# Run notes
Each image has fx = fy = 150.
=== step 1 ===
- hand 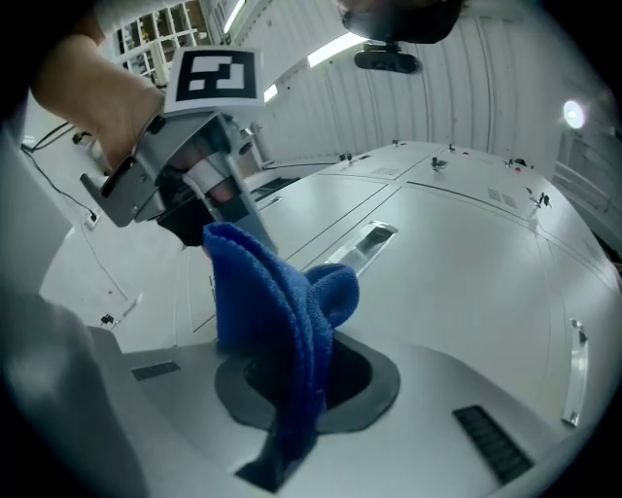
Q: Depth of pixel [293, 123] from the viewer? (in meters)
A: 2.8m.
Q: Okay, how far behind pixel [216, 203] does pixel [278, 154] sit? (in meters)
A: 3.8m.
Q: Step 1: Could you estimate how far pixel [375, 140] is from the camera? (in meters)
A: 1.9m.
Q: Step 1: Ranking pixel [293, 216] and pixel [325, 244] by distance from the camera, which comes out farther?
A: Pixel [293, 216].
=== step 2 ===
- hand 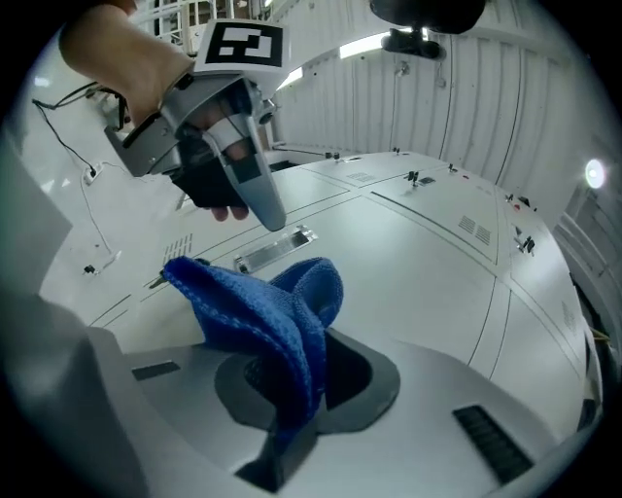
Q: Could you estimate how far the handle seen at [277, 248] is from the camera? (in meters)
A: 0.2m.
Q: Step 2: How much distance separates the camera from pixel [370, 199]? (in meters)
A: 0.3m.
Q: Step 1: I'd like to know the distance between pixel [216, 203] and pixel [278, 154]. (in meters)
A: 4.8m.
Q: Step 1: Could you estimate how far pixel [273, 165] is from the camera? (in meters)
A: 4.0m.
